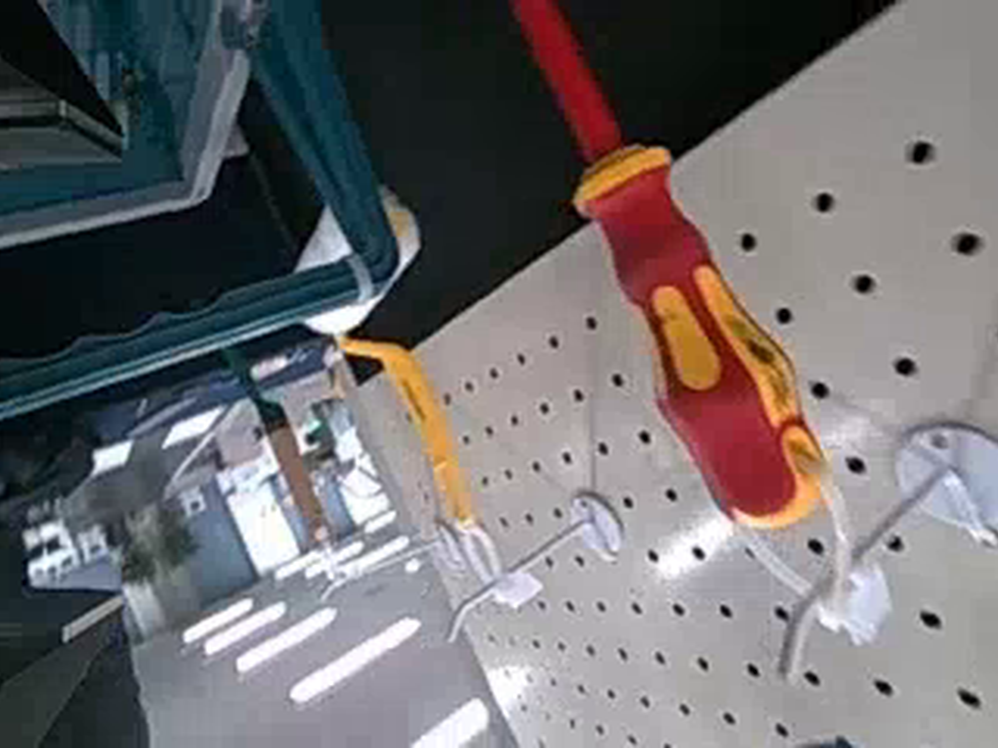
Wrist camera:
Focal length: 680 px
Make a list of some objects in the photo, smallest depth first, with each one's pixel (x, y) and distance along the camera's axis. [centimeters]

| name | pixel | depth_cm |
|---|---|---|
| red yellow screwdriver | [728, 391] | 16.3 |
| white pegboard hook | [597, 525] | 36.8 |

